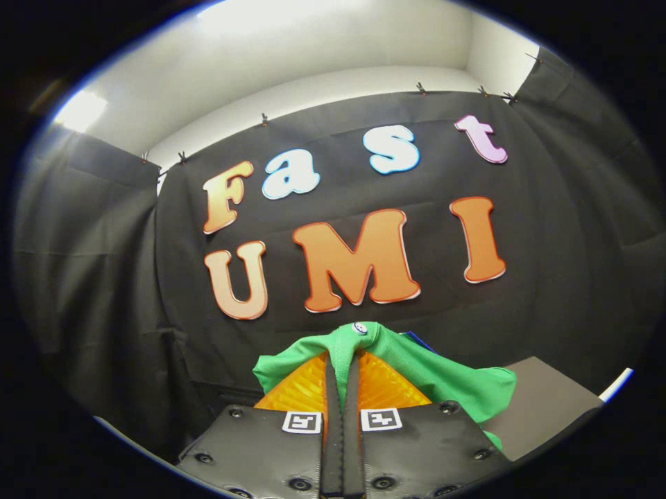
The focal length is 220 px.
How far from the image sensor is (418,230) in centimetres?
66.4

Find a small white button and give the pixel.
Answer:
(360, 328)

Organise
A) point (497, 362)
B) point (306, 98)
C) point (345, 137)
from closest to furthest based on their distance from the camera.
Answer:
point (497, 362), point (345, 137), point (306, 98)

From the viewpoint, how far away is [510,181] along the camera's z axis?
0.613 metres

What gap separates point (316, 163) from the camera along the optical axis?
0.810 metres

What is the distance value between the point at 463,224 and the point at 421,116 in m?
0.584

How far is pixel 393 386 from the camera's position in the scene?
0.084 m

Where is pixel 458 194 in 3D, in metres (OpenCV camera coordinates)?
(0.427, -0.219, 0.654)

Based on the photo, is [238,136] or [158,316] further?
[238,136]

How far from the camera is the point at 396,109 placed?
78.3 cm

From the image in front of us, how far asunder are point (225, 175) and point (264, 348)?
0.865m

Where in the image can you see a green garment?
(447, 378)

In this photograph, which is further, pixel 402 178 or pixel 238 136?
pixel 238 136

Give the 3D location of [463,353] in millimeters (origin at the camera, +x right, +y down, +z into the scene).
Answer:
(430, 395, 568)

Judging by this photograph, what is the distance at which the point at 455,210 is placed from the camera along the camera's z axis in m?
0.646

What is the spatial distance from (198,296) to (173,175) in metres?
0.769

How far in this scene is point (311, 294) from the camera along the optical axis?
0.715 m

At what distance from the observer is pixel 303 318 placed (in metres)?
0.713

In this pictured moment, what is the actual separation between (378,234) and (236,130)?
1.373m
